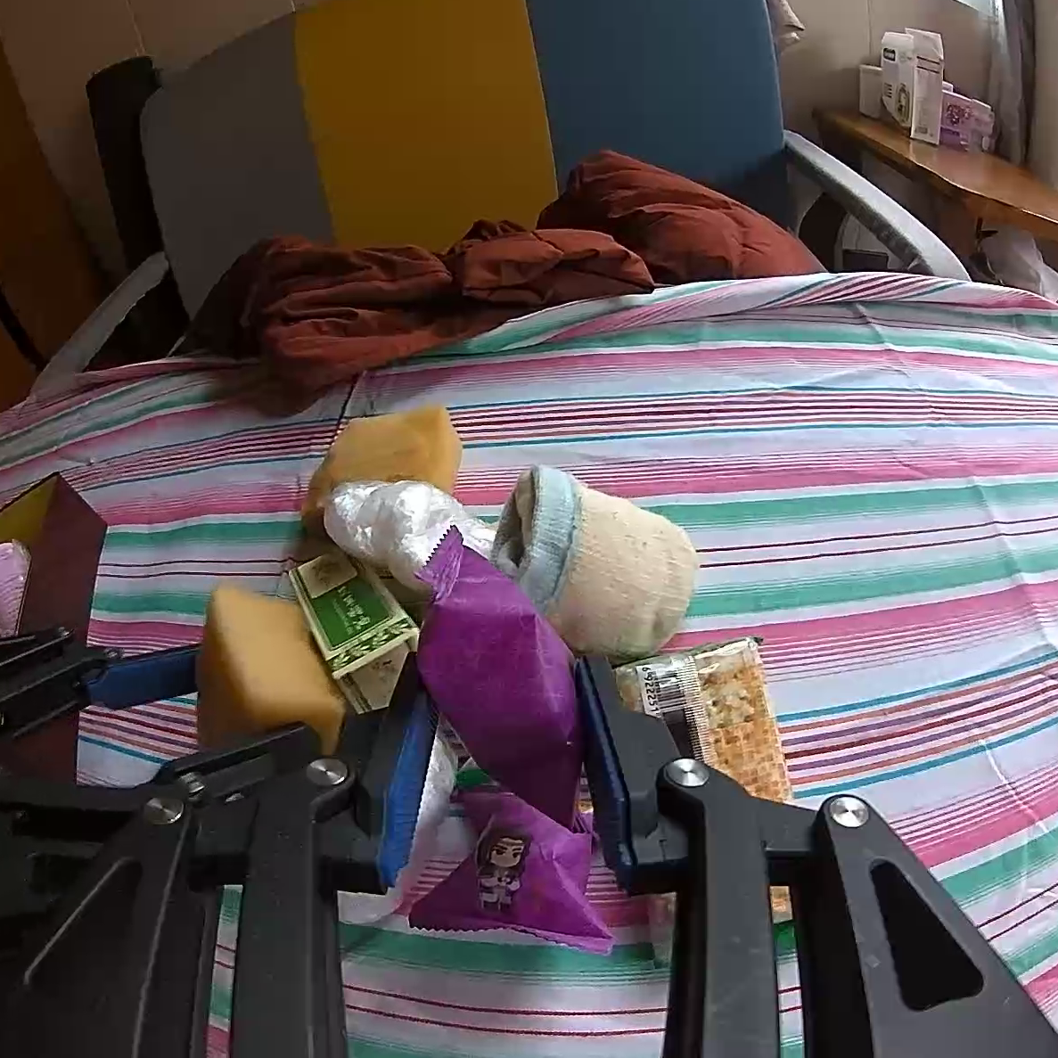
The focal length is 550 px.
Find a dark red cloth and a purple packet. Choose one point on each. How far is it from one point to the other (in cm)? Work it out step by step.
Dark red cloth: pixel (687, 231), depth ≈ 44.9 cm
Purple packet: pixel (495, 665), depth ≈ 10.3 cm
Gap across the image ≈ 35.2 cm
Depth gap = 44.9 - 10.3 = 34.6 cm
Distance = √(gap across the image² + depth gap²) = √(35.2² + 34.6²) = 49.4 cm
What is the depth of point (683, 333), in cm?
32.0
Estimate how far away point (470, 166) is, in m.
0.716
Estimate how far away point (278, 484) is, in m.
0.293
